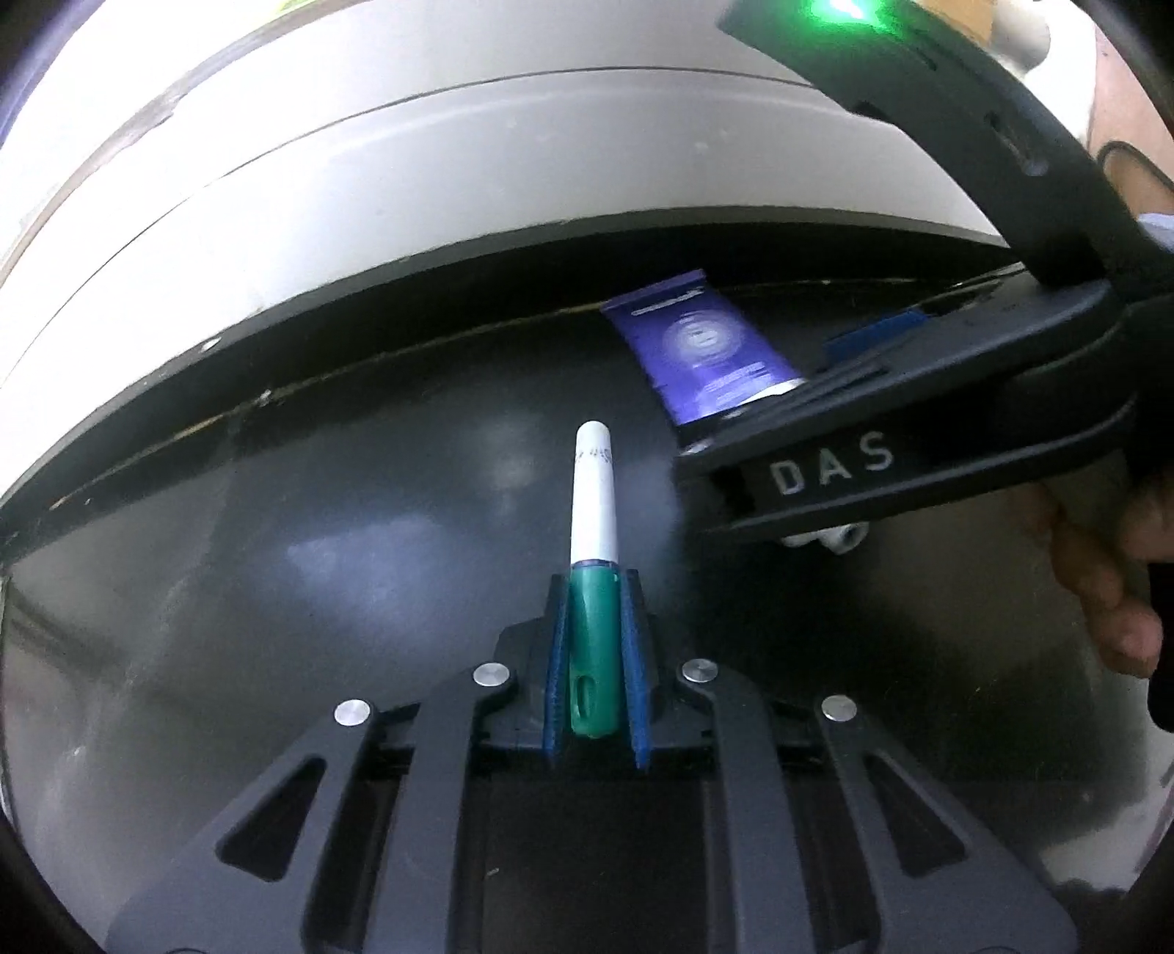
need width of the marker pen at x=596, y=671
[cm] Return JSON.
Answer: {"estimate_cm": 1.3}
